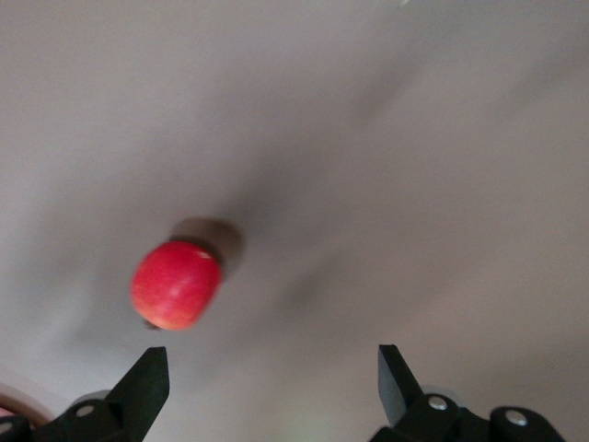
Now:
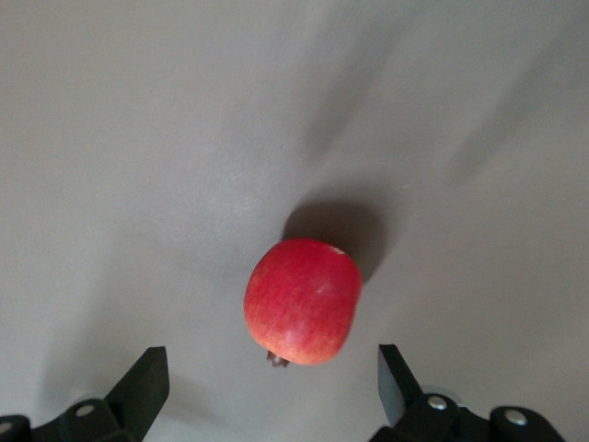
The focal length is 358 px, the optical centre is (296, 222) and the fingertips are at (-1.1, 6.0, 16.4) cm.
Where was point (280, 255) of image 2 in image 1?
[161, 253]
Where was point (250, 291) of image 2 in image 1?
[137, 275]
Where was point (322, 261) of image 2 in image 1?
[189, 261]
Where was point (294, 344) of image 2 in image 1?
[160, 315]
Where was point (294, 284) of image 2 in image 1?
[167, 275]
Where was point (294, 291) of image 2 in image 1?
[166, 280]
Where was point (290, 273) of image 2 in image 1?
[165, 267]
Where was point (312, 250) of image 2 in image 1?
[184, 253]
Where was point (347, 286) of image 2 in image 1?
[204, 281]
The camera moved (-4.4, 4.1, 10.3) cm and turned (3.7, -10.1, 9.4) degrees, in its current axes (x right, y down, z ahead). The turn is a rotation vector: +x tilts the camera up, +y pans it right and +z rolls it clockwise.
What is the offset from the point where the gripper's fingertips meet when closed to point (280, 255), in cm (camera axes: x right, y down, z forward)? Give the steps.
Same point in image 1: (161, 253)
Lens distortion: small
Without the rotation = (161, 253) rotated by (-3.7, 10.1, -9.4) degrees = (236, 290)
Parallax in x = 236 − 280 = -44 px
Pixels from centre = 236 − 296 = -60 px
Depth = (focal length × move right − pixels from centre × move ahead) ÷ parallax = (358 × (-4.4) − (-60) × 10.3) ÷ (-44) = (-1575.2 − (-618)) ÷ (-44) = -957.2 ÷ (-44) = 21.8 cm
Right of the camera = (x − centre x) × depth ÷ focal length = (280 − 296) × 21.8 ÷ 358 = -1.0 cm
Down from the camera = (y − centre y) × depth ÷ focal length = (255 − 222) × 21.8 ÷ 358 = 2.0 cm
Offset = (right, down, depth) − fingertips = (-1.0, 2.0, 21.8) − (-1.1, 6.0, 16.4) = (0.1, -4.0, 5.4) cm
Between the fingers? no
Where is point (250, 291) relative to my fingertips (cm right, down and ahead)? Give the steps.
Same point in image 1: (137, 275)
Lens distortion: small, but the parallax is too slight for a reliable depth
Depth by eye ≈ 21.4 cm
Right of the camera = (x − centre x) × depth ÷ focal length = (250 − 296) × 21.4 ÷ 358 = -2.7 cm
Down from the camera = (y − centre y) × depth ÷ focal length = (291 − 222) × 21.4 ÷ 358 = 4.1 cm
Offset = (right, down, depth) − fingertips = (-2.7, 4.1, 21.4) − (-1.1, 6.0, 16.4) = (-1.6, -1.9, 5.0) cm
Between the fingers? no
